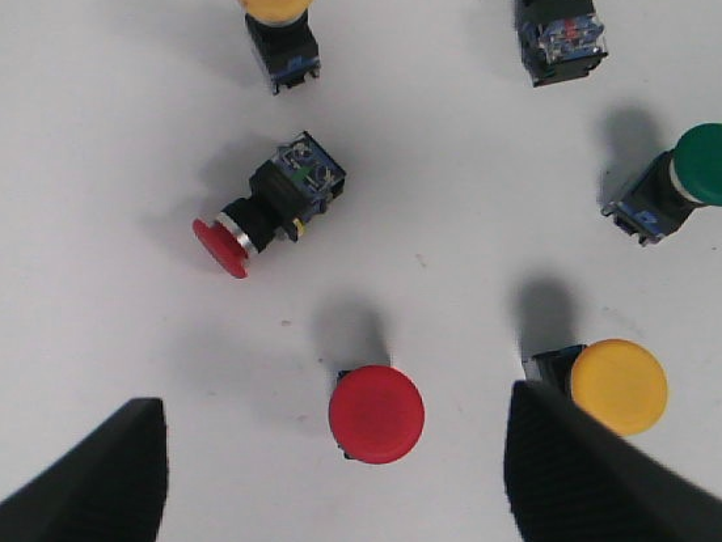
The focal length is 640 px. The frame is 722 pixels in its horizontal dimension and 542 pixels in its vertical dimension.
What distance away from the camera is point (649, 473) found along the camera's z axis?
0.082 m

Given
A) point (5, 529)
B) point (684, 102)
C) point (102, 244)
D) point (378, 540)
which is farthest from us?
point (684, 102)

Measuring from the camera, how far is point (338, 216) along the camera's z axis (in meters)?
0.349

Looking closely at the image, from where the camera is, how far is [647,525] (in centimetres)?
7.2

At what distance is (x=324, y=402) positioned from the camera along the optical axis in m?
0.330

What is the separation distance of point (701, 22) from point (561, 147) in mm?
115

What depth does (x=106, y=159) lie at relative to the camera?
0.351 m

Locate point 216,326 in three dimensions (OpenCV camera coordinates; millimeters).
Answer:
(-75, 29, 335)

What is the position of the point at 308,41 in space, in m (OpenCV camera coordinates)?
(-0.027, -0.118, 0.327)

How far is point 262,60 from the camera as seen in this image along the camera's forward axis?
1.109 feet

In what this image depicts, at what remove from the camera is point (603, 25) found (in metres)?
0.374

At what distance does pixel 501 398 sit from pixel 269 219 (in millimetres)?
151

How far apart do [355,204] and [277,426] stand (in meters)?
0.124

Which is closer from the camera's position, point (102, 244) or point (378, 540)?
point (378, 540)

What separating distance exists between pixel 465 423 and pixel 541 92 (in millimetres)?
190

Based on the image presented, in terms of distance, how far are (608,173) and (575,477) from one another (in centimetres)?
30.1

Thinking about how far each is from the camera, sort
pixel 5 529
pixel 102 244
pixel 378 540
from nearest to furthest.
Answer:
1. pixel 5 529
2. pixel 378 540
3. pixel 102 244

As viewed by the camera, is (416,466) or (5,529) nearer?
(5,529)

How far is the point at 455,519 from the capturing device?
0.322 metres

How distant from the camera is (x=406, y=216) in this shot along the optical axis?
0.350 metres

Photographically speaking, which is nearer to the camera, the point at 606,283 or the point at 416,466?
the point at 416,466

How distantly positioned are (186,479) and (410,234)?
0.556 feet

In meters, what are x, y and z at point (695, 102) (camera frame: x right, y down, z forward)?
(0.189, -0.095, 0.366)
